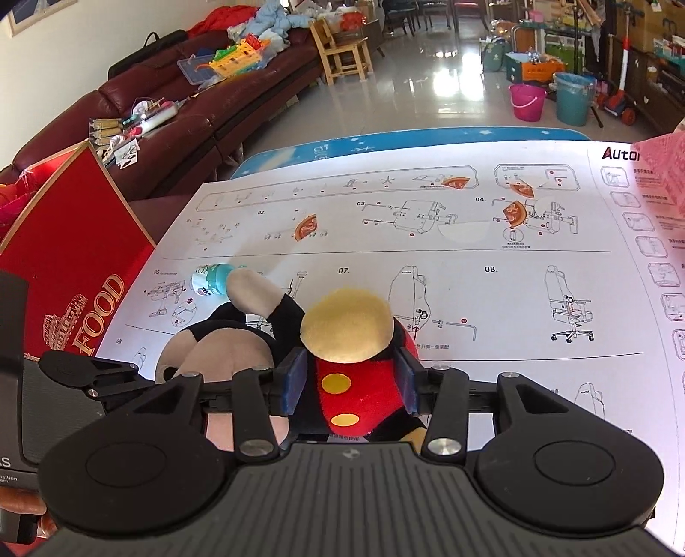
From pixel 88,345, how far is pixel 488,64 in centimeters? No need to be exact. 280
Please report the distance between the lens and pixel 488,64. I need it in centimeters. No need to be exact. 194
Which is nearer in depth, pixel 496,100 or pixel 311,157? pixel 311,157
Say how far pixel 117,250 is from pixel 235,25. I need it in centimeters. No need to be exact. 265
